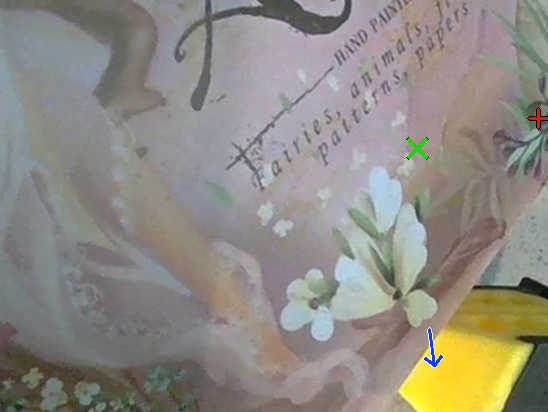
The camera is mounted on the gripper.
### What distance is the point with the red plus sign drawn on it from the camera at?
14.4 cm.

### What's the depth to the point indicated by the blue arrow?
Estimated at 15.9 cm.

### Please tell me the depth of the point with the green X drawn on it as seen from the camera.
Roughly 12.1 cm.

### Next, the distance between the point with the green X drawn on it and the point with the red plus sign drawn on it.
The distance is about 4.2 cm.

